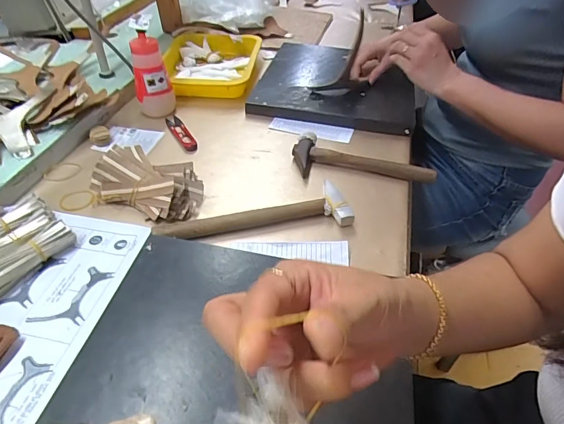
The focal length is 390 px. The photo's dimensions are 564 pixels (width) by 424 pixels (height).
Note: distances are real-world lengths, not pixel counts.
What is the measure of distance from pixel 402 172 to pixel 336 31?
600 millimetres

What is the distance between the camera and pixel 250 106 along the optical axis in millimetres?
706

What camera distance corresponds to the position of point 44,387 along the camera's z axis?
0.36 meters

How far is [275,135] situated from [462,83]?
0.30 meters

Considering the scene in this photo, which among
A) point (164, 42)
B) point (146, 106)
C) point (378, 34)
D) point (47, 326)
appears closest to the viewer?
point (47, 326)

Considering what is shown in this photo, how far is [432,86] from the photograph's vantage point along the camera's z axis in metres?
0.62

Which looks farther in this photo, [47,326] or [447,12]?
[447,12]

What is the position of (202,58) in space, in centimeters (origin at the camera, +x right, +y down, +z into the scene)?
(-17.4, -33.7, 86.1)

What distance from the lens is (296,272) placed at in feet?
0.68

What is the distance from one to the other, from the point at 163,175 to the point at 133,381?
27.2 cm

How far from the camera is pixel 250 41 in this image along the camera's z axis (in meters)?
0.88

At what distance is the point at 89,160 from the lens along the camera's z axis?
612 mm

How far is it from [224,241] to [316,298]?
0.30 metres

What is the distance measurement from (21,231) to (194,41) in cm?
60.3

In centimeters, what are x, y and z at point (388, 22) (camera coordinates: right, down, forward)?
(29.3, -52.2, 108.3)

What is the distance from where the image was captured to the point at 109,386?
342 mm

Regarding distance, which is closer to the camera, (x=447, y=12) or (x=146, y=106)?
(x=146, y=106)

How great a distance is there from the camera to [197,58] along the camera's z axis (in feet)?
2.82

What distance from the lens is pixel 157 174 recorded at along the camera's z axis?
532 millimetres

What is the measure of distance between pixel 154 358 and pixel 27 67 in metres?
0.66

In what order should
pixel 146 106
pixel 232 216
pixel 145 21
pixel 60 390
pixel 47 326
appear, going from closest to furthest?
1. pixel 60 390
2. pixel 47 326
3. pixel 232 216
4. pixel 145 21
5. pixel 146 106

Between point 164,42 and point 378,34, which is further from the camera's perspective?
point 378,34

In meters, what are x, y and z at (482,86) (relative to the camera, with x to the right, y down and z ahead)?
(0.301, -0.187, 0.589)
